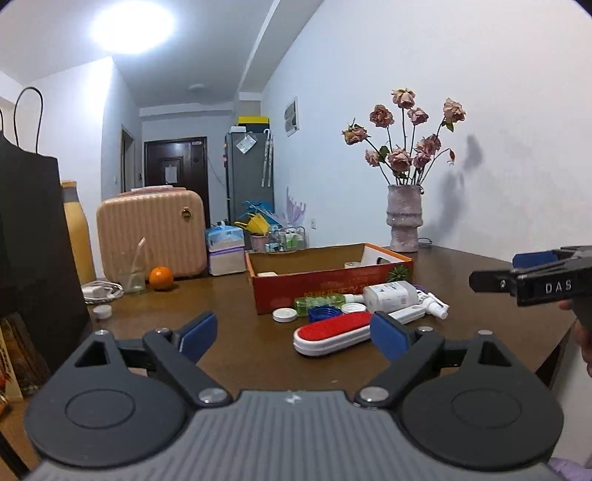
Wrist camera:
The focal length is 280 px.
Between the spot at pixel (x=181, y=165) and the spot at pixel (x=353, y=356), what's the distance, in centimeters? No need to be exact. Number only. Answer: 485
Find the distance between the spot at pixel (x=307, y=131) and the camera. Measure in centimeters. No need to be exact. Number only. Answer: 218
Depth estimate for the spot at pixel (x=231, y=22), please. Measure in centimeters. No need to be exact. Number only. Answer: 193
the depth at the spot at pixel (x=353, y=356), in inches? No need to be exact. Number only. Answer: 13
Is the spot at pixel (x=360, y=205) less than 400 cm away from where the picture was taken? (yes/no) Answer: Yes.
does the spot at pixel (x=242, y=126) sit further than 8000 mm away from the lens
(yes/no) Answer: No.
